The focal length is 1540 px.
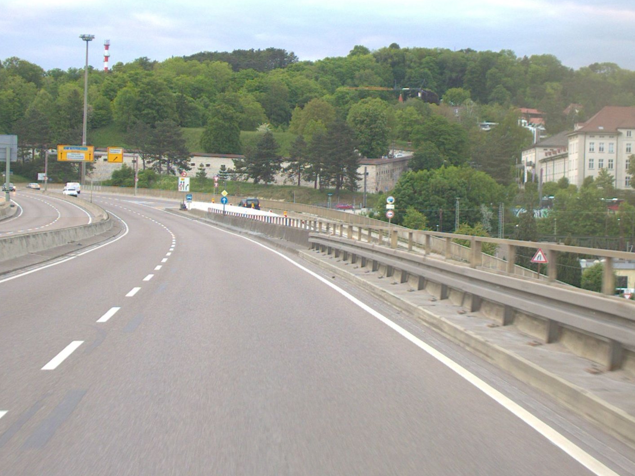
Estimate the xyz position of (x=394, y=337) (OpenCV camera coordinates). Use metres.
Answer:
(0.93, 1.19, 18.54)

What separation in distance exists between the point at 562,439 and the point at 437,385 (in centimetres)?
326

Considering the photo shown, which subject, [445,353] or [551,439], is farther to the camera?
[445,353]

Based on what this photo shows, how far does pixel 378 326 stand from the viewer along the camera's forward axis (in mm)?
20176

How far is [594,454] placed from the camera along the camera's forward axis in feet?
31.9

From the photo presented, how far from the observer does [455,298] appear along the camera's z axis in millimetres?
22577

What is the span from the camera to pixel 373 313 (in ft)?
74.4

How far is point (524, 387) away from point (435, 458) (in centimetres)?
400

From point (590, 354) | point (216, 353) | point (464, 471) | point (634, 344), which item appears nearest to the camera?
point (464, 471)

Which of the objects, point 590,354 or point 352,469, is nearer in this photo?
point 352,469

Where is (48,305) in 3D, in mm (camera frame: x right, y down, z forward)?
(-4226, 1047, 24016)

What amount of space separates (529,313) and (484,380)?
3509 millimetres

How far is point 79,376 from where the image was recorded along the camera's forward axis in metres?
14.0

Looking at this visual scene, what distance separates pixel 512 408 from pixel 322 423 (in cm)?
183

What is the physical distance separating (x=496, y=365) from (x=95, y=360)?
401 cm

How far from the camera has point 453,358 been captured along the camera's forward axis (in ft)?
52.3

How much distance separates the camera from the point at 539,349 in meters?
15.0

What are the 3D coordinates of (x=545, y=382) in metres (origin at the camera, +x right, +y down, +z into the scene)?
(1.92, 1.21, 13.03)

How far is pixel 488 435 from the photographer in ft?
34.6

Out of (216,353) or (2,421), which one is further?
(216,353)

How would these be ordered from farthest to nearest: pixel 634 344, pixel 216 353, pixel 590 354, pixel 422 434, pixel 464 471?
pixel 216 353 → pixel 590 354 → pixel 634 344 → pixel 422 434 → pixel 464 471

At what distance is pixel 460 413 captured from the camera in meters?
11.7

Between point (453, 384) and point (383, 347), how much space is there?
3.76 meters
